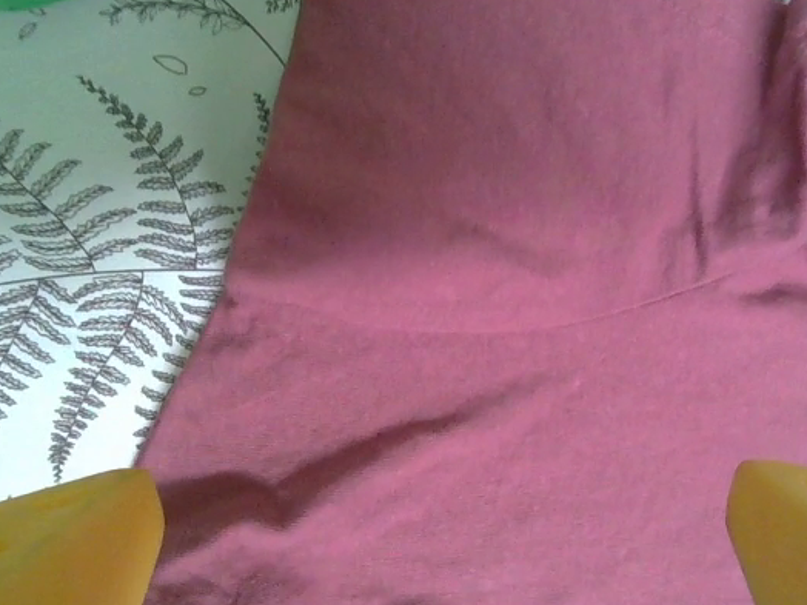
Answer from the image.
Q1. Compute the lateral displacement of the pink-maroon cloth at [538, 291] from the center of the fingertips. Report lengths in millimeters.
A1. The side offset from the fingertips to the pink-maroon cloth at [538, 291] works out to 30 mm to the right.

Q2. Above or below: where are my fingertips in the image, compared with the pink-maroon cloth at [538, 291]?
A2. In the image, the fingertips are below the pink-maroon cloth at [538, 291].

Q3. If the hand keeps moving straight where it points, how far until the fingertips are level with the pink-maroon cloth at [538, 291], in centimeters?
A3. Counting only the direction the gripper points, the pink-maroon cloth at [538, 291] is ahead of the jaw tips by 9.2 cm.

